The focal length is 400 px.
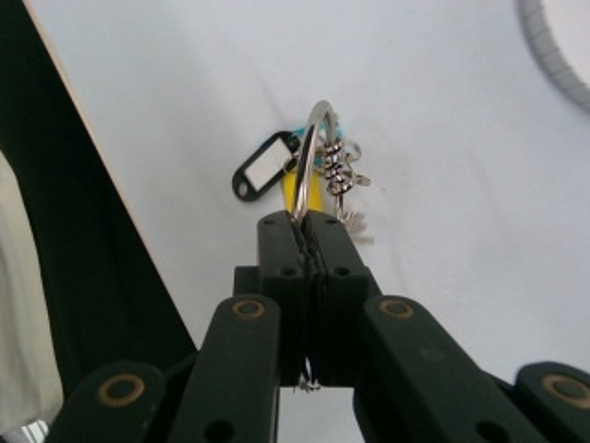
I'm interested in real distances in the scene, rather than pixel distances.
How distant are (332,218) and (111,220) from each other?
0.250 metres

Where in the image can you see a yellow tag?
(290, 191)

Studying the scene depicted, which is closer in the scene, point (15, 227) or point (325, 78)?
point (325, 78)

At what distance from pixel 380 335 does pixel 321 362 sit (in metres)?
0.024

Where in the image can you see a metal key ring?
[312,150]

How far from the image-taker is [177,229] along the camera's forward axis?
23.7cm

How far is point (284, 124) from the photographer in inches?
8.73

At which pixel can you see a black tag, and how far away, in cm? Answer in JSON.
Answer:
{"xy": [260, 167], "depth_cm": 22.6}

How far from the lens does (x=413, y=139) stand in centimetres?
21.6

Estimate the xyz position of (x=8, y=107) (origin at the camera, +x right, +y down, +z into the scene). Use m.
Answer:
(-0.228, -0.090, 0.299)

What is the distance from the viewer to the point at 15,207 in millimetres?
313

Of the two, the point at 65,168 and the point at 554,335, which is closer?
the point at 554,335

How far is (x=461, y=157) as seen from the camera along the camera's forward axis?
21.6cm

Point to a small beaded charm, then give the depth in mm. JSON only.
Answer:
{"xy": [338, 167], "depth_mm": 177}

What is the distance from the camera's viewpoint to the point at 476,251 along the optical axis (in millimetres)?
223

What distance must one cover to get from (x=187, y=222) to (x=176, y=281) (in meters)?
0.038

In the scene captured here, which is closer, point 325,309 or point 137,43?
point 325,309

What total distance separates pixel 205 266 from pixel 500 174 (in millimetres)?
170

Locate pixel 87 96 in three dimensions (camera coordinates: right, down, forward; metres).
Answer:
(-0.124, -0.075, 0.230)

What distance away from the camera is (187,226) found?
23.6cm

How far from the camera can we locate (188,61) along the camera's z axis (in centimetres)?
22.1
